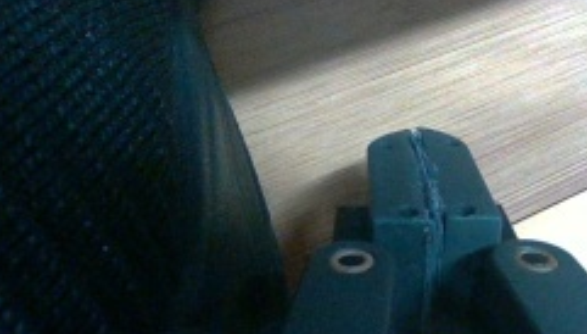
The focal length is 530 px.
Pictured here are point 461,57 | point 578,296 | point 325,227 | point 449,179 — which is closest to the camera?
point 578,296

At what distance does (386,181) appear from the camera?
0.08 metres

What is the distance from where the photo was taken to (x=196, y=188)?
8.3 centimetres

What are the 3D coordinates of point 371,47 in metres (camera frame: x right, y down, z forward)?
(0.021, -0.032, 0.138)

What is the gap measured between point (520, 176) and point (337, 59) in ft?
0.18

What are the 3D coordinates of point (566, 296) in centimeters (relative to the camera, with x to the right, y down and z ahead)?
(3.2, 1.5, 5.8)

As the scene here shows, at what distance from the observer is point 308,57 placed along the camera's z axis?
139mm

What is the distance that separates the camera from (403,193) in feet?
0.26

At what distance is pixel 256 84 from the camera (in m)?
0.14

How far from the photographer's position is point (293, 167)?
121 mm

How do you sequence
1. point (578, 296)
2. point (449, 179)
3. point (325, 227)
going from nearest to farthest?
point (578, 296), point (449, 179), point (325, 227)

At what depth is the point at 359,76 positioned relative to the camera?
13.3 cm

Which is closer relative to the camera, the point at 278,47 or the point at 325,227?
the point at 325,227

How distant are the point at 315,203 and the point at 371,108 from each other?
0.094 ft

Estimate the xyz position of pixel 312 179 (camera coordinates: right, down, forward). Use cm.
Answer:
(0.5, 0.3, 11.9)

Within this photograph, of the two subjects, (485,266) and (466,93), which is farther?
(466,93)

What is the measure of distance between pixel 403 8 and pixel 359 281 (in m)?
0.10

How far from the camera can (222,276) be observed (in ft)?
0.26

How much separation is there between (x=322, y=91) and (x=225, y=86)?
25mm

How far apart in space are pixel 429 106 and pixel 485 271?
0.07 m

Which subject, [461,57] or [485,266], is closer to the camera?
[485,266]

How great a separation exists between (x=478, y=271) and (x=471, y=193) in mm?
12

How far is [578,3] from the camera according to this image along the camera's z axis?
0.453 feet
